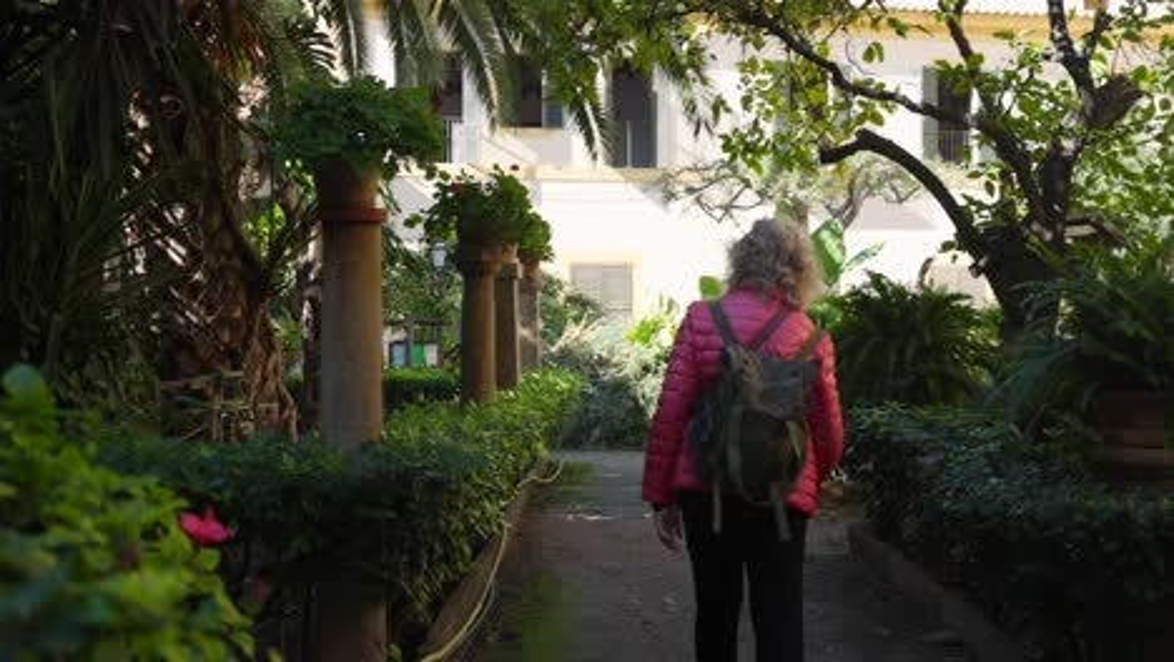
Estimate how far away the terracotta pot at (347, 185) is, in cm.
577.0
